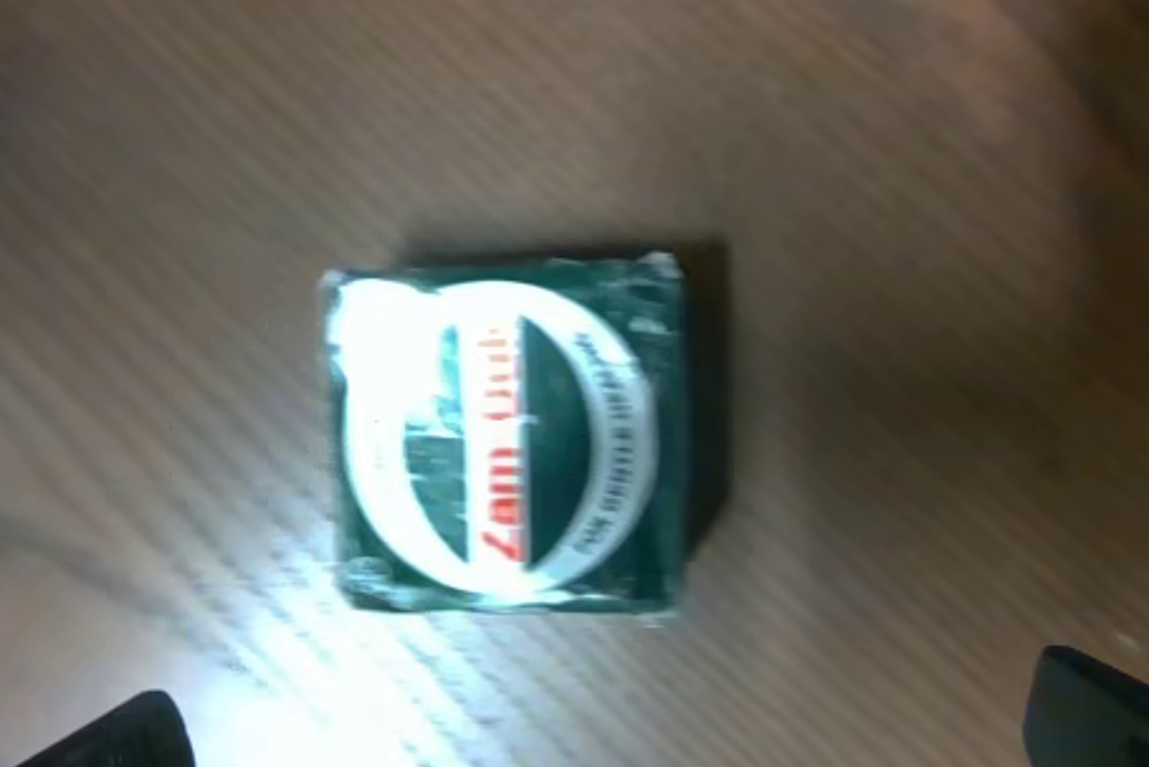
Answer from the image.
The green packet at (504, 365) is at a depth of fourteen centimetres.
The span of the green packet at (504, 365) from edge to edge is six centimetres.
